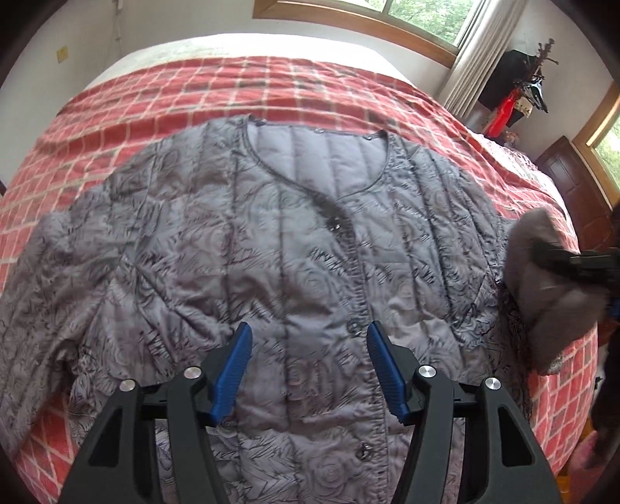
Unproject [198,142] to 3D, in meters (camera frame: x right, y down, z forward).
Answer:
(-0.110, -0.120, 0.195)

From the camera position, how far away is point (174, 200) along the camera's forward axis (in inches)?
6.68

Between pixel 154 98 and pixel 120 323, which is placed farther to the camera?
pixel 154 98

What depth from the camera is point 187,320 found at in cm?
13.5

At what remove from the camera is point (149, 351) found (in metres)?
0.119

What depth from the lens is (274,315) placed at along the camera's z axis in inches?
5.77

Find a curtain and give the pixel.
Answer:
(469, 58)

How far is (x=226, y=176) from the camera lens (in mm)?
188

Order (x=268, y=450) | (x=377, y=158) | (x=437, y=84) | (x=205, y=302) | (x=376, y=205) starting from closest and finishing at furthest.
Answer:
(x=268, y=450) < (x=205, y=302) < (x=376, y=205) < (x=377, y=158) < (x=437, y=84)

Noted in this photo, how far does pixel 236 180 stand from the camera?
0.616 ft

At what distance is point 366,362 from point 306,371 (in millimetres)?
40

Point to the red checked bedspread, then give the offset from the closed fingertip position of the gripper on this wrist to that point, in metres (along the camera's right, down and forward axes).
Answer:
[193,89], offset (-0.188, -0.317, 0.145)

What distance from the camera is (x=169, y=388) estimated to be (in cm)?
6.2

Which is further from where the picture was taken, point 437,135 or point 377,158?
point 437,135

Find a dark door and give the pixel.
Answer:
(570,170)

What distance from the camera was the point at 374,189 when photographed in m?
0.215

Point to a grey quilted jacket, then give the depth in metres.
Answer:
[271,252], 0.165 metres

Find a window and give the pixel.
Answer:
[387, 15]

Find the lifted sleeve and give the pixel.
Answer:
(550, 287)

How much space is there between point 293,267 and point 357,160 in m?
0.146

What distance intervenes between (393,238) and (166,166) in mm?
218

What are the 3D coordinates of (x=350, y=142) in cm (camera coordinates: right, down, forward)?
(4.8, -14.0, 24.9)

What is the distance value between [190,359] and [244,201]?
0.124 m
